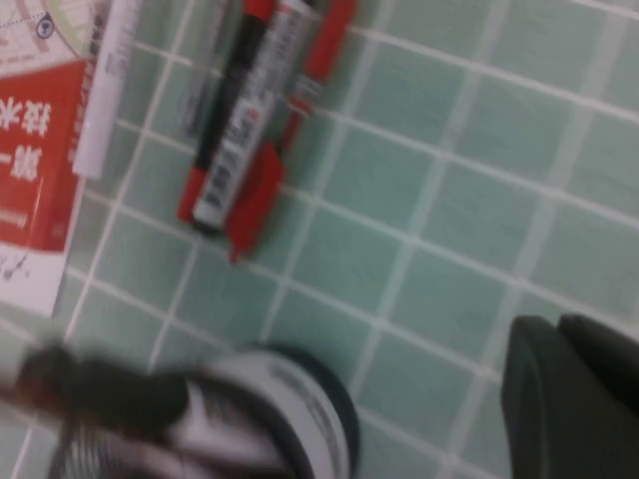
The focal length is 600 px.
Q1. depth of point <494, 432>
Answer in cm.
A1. 26.2 cm.

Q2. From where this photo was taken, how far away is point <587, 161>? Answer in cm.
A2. 26.0 cm.

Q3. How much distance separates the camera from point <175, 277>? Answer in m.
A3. 0.305 m.

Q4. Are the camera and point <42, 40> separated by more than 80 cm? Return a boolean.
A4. False

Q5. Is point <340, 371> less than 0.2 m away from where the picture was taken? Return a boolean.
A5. False

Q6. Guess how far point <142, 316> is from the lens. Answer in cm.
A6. 30.8 cm.

